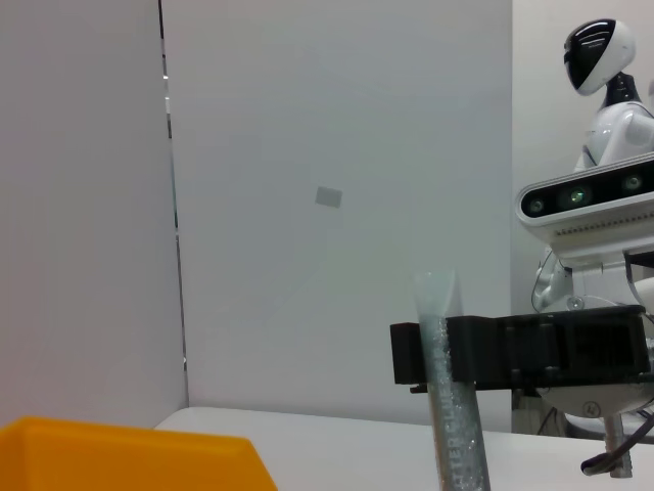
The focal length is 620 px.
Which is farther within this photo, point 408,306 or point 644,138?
point 644,138

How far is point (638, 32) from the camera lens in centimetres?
223.9

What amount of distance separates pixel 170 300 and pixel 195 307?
3.5cm

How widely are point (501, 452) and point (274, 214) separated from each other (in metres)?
0.365

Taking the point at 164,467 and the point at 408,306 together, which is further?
the point at 408,306

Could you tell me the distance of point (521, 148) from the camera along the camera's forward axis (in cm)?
235.7

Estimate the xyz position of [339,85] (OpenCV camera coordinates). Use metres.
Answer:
(0.023, -0.186, 0.710)

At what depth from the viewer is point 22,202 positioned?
549 millimetres

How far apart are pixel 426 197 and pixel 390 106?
11.0cm

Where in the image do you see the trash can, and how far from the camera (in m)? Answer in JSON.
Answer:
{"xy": [123, 454], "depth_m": 0.444}

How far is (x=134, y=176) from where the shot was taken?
2.314ft

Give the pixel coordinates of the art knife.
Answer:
(449, 408)

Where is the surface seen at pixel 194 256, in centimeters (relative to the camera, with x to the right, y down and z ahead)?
(-15.8, 1.0, 78.9)

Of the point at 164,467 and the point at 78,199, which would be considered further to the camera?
the point at 78,199

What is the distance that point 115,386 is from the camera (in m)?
0.677

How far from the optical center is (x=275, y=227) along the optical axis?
2.478 ft

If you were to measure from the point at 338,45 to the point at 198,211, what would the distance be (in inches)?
10.30

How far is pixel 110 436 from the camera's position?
0.447 m

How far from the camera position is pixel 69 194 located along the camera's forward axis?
60.5cm
